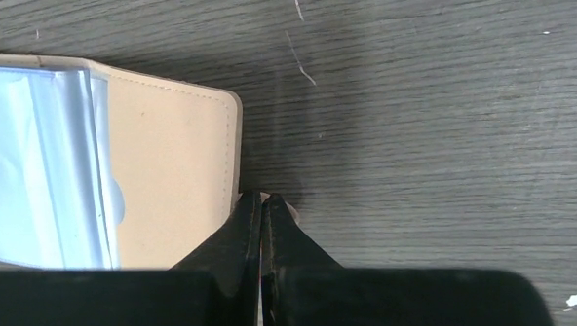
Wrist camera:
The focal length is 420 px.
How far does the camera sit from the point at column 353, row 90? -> 14.2 centimeters
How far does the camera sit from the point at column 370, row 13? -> 13.1 centimeters
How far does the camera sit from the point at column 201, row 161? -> 15.1 centimeters
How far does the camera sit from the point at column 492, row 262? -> 15.6 centimeters
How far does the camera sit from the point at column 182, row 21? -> 14.6 centimeters
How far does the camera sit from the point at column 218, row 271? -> 7.9 centimeters
